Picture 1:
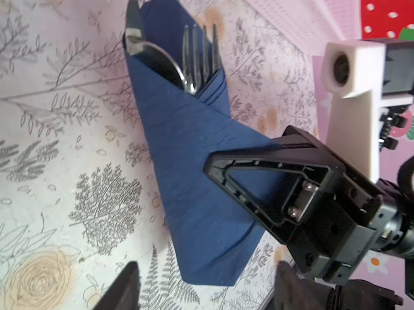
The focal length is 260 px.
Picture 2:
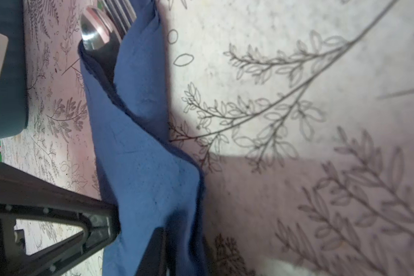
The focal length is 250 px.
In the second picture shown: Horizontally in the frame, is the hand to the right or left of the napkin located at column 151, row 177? Right
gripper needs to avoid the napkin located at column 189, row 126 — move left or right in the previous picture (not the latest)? Right
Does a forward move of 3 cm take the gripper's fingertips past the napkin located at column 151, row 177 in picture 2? Yes
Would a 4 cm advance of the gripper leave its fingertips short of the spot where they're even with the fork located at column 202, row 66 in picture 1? Yes
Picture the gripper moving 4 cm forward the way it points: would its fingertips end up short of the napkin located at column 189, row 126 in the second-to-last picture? Yes
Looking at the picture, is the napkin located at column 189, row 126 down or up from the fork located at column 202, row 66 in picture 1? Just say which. Down
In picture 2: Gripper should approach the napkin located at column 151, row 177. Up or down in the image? Up
